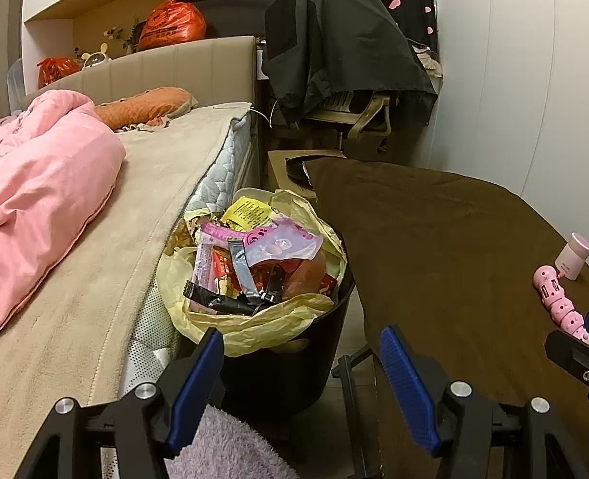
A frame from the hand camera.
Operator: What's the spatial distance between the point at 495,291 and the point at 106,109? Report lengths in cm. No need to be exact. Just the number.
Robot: 138
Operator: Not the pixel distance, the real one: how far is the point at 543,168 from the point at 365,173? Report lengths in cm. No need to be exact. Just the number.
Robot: 67
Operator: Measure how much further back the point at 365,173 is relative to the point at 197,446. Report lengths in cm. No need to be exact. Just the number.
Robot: 32
